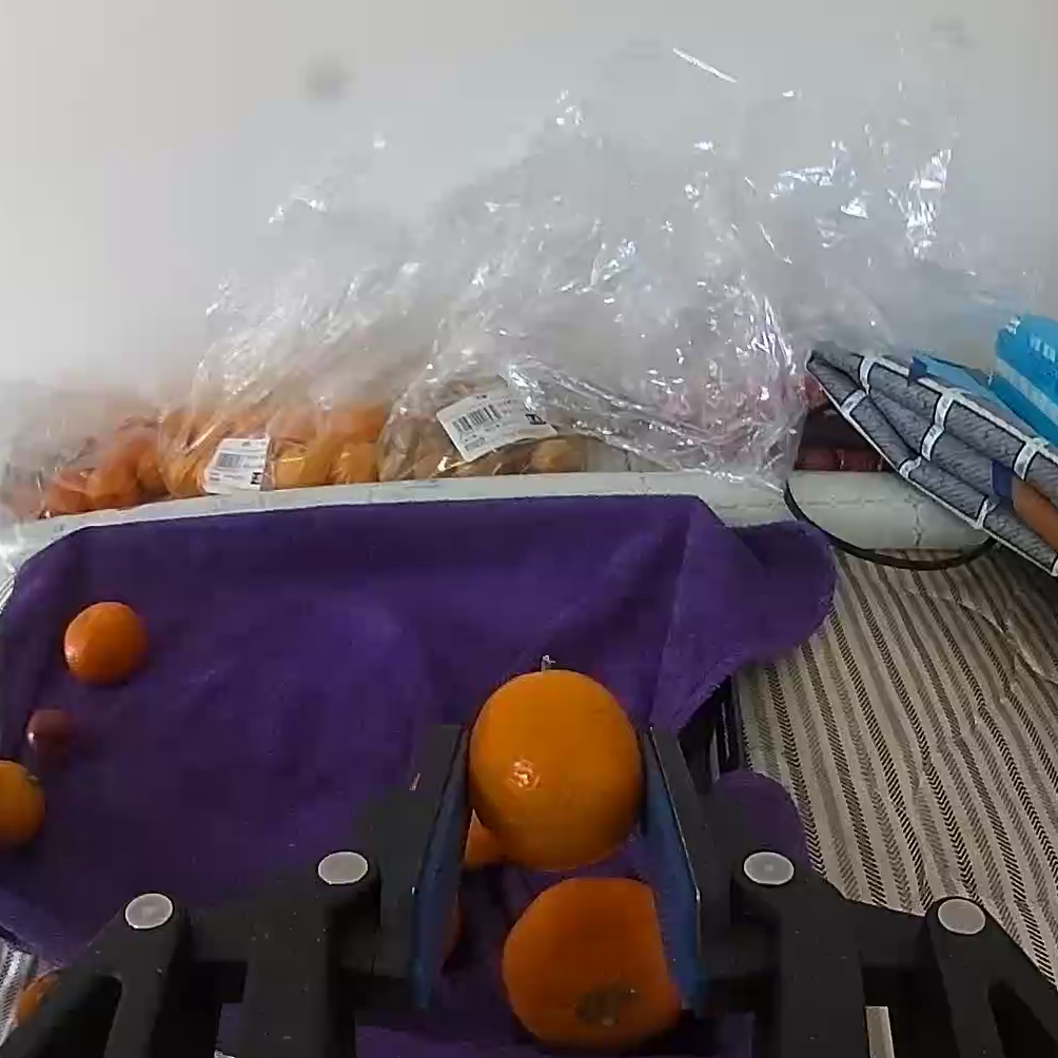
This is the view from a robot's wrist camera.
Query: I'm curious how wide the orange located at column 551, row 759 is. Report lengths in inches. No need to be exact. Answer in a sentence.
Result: The real width of the orange located at column 551, row 759 is roughly 1in.
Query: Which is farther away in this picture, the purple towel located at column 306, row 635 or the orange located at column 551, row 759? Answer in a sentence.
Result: In terms of distance to the camera, between the purple towel located at column 306, row 635 and the orange located at column 551, row 759 the larger belongs to the purple towel.
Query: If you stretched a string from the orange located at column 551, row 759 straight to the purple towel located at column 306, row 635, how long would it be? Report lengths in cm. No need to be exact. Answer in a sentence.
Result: As the crow flies, the orange located at column 551, row 759 to the purple towel located at column 306, row 635 is 18cm.
